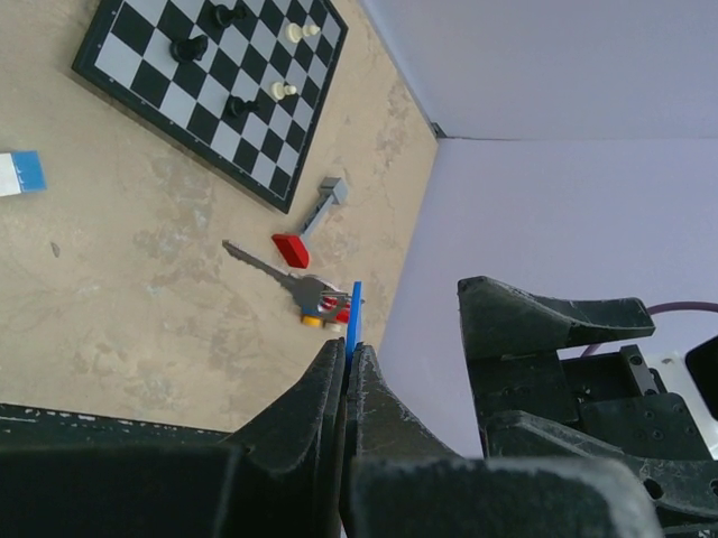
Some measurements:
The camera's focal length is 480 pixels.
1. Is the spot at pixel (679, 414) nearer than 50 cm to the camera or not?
Yes.
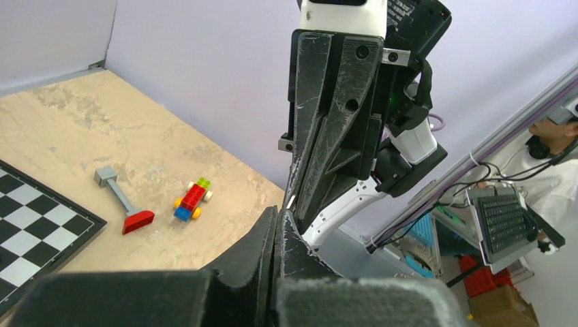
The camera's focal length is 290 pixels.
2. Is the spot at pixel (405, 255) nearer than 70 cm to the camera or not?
No.
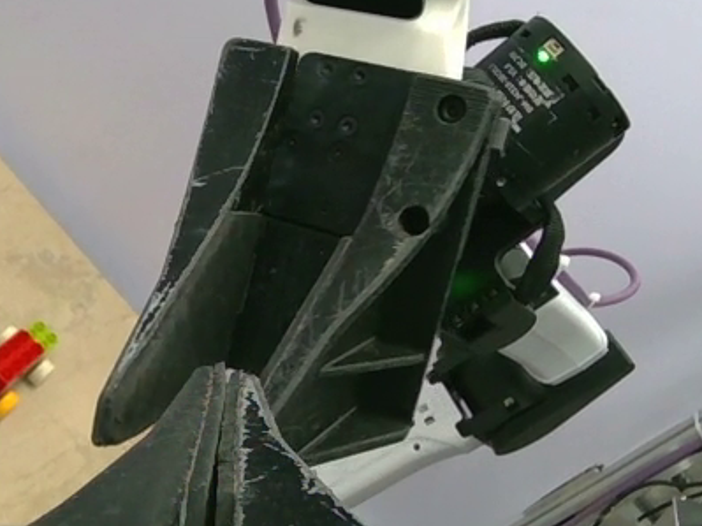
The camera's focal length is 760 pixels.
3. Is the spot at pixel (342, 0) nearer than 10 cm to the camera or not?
No.
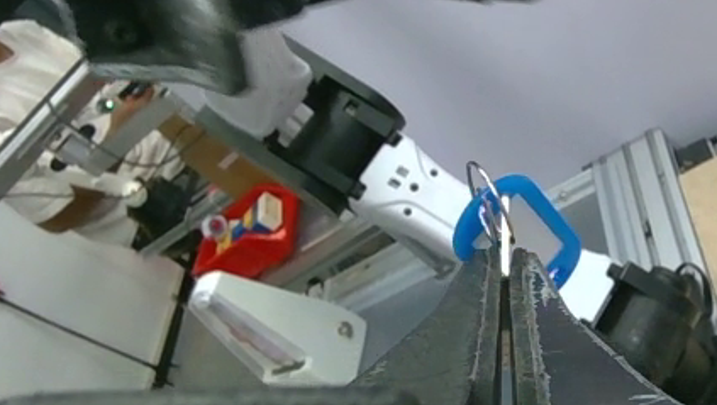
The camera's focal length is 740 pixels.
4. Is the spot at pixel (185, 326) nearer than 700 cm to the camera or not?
Yes.
